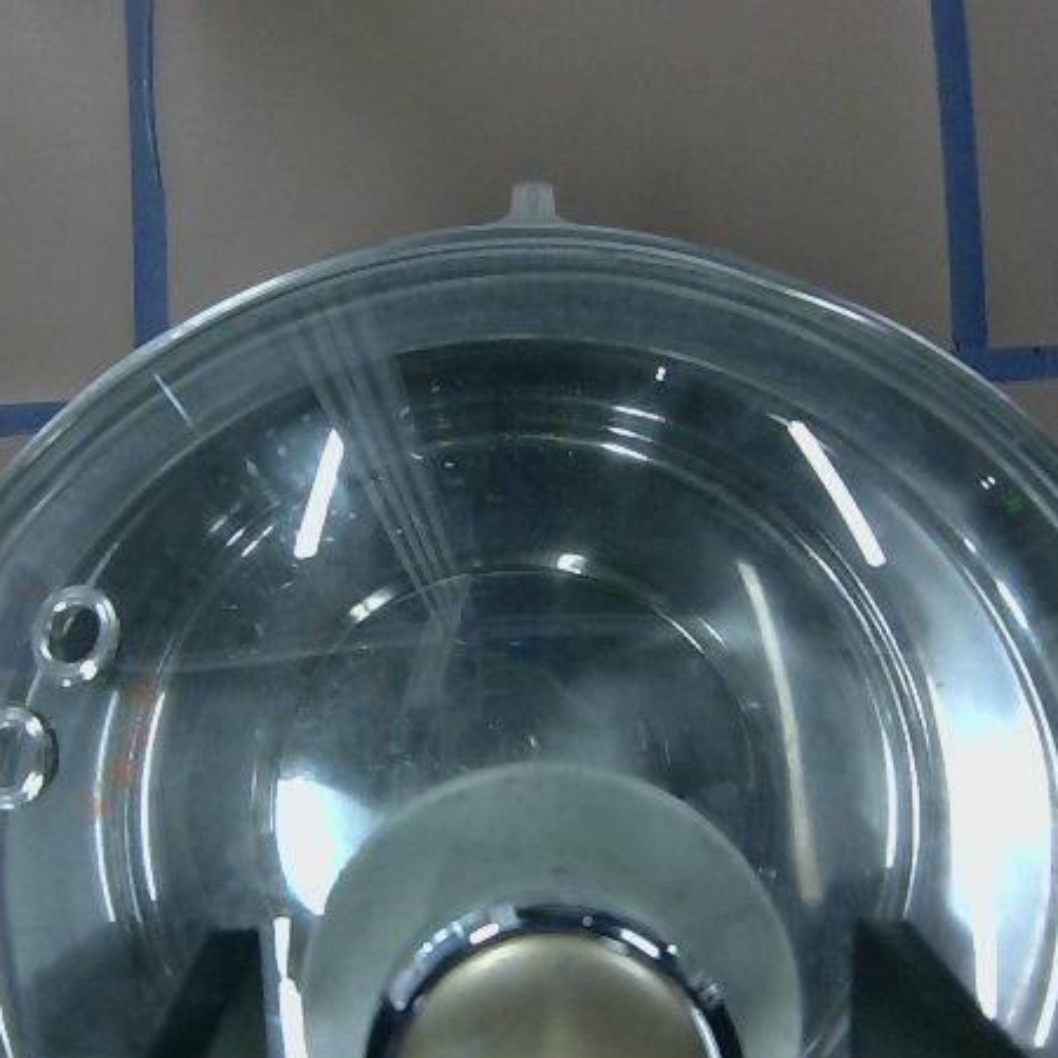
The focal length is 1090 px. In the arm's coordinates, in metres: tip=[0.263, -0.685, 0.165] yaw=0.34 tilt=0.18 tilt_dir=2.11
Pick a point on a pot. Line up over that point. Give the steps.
Pot: at (389, 762)
Where the gripper would land: (553, 965)
Gap right in the picture ≈ -0.031 m
Gap up in the picture ≈ 0.024 m
Picture right, in the arm's axes = (cos(yaw), sin(yaw)) = (cos(0.34), sin(0.34)) = (0.943, 0.333)
Picture up, in the arm's axes = (-sin(yaw), cos(yaw)) = (-0.333, 0.943)
Move = gap right × picture right + gap up × picture up = -0.031 × (0.943, 0.333) + 0.024 × (-0.333, 0.943) = (-0.037, 0.012) m
Goal = tip + move = (0.263, -0.685) + (-0.037, 0.012) = (0.226, -0.673) m
Length of the move = √((-0.037)² + 0.012²) = 0.039 m
Lined up already (within 0.02 m)? 0.039 ≥ 0.02, so no
